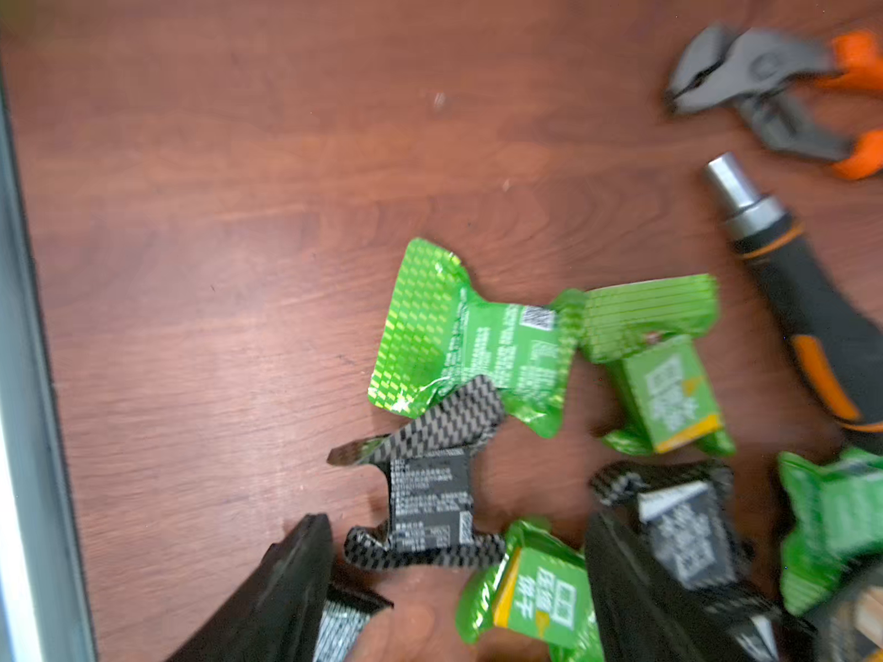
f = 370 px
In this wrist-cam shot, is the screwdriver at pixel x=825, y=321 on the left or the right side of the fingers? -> right
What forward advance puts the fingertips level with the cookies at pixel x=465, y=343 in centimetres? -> 7.2
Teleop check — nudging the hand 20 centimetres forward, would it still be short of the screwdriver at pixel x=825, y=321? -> No.
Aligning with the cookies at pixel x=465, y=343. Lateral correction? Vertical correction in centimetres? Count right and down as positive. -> [-0.1, -1.3]
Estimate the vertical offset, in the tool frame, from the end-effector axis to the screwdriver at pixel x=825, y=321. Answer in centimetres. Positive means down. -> -1.9
